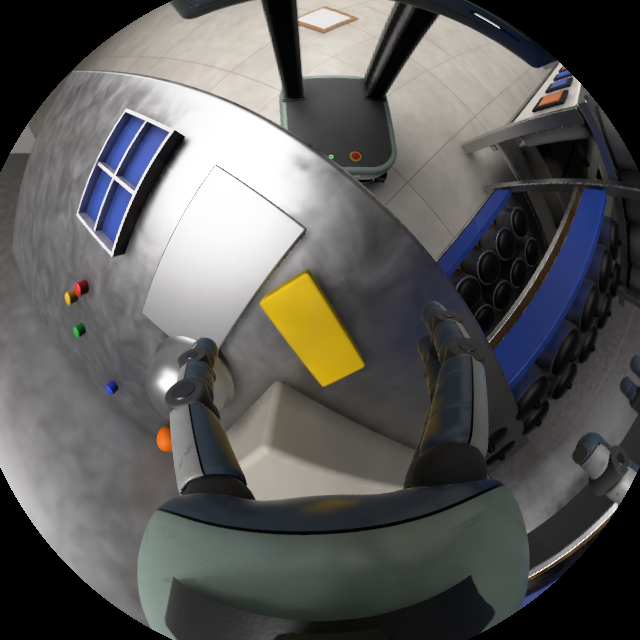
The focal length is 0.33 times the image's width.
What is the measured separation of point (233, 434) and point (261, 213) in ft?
1.01

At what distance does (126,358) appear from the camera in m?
0.27

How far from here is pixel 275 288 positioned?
0.23 metres

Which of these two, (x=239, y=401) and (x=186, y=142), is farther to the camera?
(x=239, y=401)

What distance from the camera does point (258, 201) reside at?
184mm

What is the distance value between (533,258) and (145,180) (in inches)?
64.72

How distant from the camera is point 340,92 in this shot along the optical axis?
1.743ft

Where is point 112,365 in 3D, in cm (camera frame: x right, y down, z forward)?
(-42.1, 9.2, 27.7)

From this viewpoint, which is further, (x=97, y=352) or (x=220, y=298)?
(x=97, y=352)

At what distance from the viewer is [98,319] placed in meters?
0.24

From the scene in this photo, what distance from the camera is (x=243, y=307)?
228 millimetres

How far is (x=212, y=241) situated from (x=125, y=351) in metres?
0.28

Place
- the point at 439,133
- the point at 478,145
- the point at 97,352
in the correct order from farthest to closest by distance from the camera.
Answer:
the point at 439,133
the point at 478,145
the point at 97,352

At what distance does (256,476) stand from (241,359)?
0.506 feet

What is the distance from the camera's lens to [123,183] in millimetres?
145

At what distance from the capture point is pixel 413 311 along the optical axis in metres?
0.25

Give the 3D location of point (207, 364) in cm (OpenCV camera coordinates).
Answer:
(-6.2, 2.5, 10.4)

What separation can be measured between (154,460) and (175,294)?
0.47 metres

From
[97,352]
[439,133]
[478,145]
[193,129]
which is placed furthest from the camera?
[439,133]

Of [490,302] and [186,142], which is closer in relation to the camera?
[186,142]

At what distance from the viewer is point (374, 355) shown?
0.27m

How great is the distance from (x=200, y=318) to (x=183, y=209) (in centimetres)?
13.5

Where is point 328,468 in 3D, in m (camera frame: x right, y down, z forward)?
(0.010, 0.169, 0.200)
